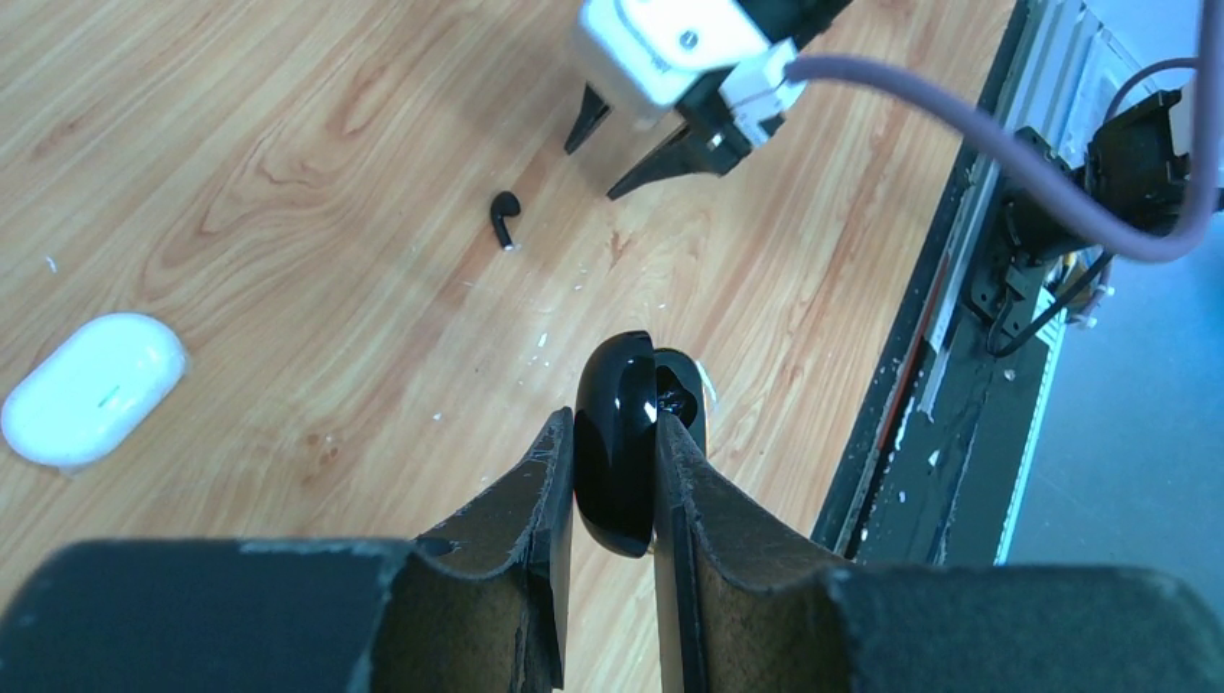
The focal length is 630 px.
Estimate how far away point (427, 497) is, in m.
0.311
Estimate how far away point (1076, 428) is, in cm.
52.0
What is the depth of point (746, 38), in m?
0.201
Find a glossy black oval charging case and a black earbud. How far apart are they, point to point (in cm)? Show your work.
Glossy black oval charging case: at (640, 381), depth ≈ 14.1 cm
Black earbud: at (503, 208), depth ≈ 34.7 cm
Offset across the image ≈ 11.2 cm
Depth offset = 34.7 - 14.1 = 20.6 cm
Straight-line distance = √(offset across the image² + depth offset²) = √(11.2² + 20.6²) = 23.4 cm
